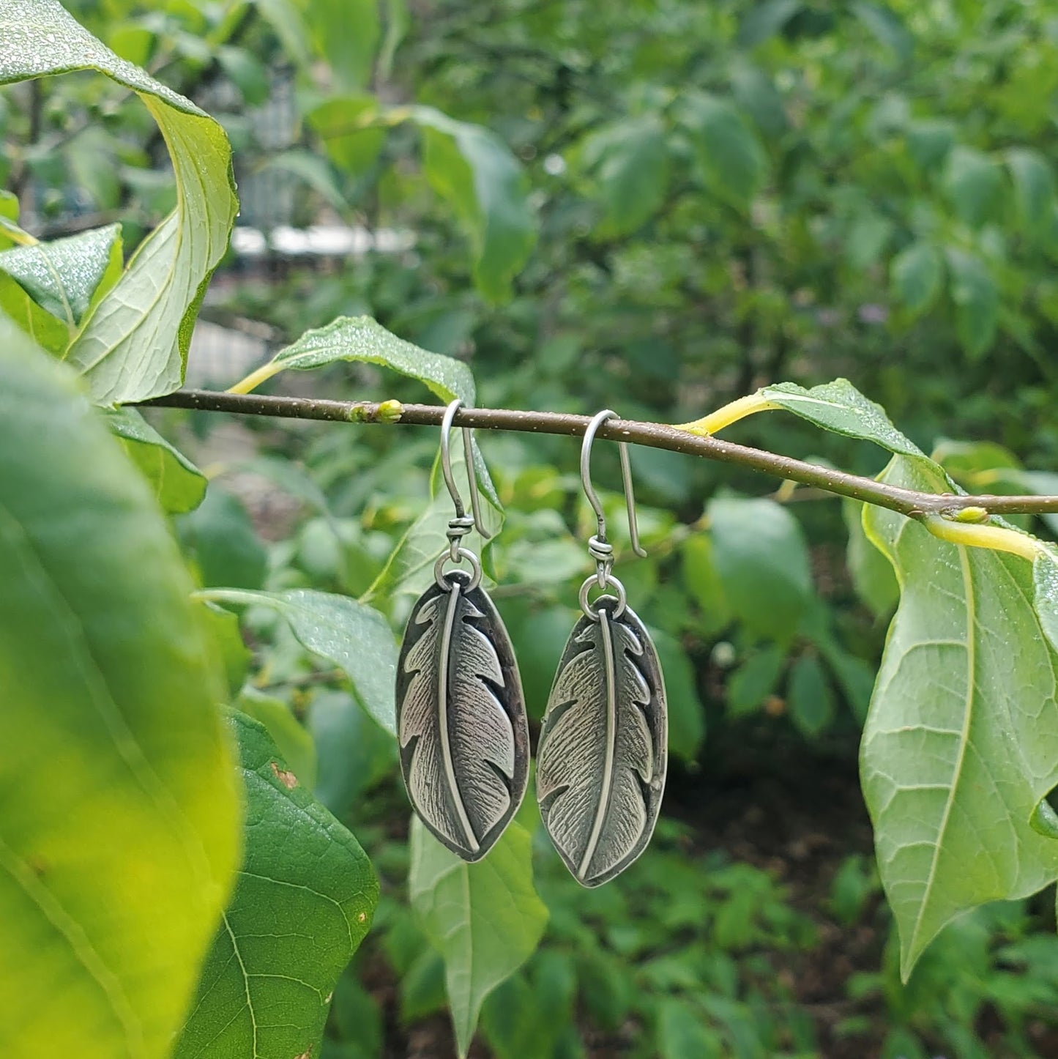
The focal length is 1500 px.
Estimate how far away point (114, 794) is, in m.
0.10
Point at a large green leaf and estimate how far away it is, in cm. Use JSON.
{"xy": [374, 351], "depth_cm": 17.5}
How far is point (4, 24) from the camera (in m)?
0.15
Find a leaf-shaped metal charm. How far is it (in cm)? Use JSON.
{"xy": [460, 717], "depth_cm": 15.7}
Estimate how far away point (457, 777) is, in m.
0.16
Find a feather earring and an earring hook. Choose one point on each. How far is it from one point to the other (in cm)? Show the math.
Feather earring: at (602, 719), depth ≈ 16.0 cm
Earring hook: at (624, 477), depth ≈ 17.0 cm
Difference in the image plane ≈ 2.6 cm
Depth difference = 17.0 − 16.0 = 1.0 cm
Straight-line distance = √(difference in the image plane² + depth difference²) = √(2.6² + 1.0²) = 2.8 cm
